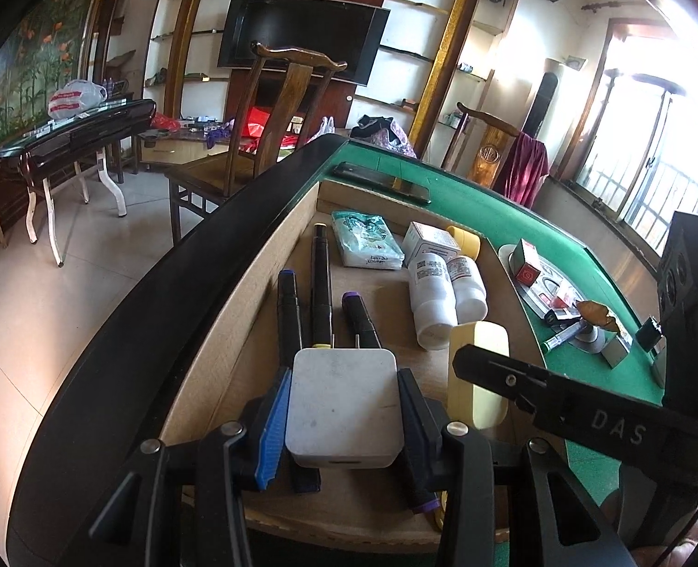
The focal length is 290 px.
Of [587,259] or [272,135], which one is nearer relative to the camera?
[587,259]

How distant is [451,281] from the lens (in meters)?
0.22

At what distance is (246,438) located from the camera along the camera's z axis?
0.224 ft

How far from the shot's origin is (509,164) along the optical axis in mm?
1134

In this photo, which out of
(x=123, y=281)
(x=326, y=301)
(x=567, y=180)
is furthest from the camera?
(x=567, y=180)

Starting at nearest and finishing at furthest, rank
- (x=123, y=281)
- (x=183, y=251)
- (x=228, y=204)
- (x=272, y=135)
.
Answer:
(x=183, y=251), (x=228, y=204), (x=272, y=135), (x=123, y=281)

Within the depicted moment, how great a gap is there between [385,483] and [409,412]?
0.06m

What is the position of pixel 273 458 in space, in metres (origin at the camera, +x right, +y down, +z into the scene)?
(-0.023, 0.052, 0.071)

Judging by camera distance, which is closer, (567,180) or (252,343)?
(252,343)

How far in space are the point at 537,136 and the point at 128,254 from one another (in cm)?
261.9

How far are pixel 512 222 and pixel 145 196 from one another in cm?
217.6

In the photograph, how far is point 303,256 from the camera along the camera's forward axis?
235 millimetres

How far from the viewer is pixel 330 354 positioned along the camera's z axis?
112 mm

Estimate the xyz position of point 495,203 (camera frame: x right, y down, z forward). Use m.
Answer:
(0.357, -0.199, 0.611)

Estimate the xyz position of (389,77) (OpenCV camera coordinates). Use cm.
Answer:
(31.3, -158.0, 175.1)

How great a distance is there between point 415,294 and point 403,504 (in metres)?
0.14

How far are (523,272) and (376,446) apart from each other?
330 millimetres

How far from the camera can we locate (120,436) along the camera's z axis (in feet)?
0.30

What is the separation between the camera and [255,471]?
5.8cm

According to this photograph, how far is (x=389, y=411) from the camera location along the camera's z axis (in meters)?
0.09

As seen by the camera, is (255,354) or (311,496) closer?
(311,496)

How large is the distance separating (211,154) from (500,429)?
228.1 centimetres

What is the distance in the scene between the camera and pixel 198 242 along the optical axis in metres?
0.22
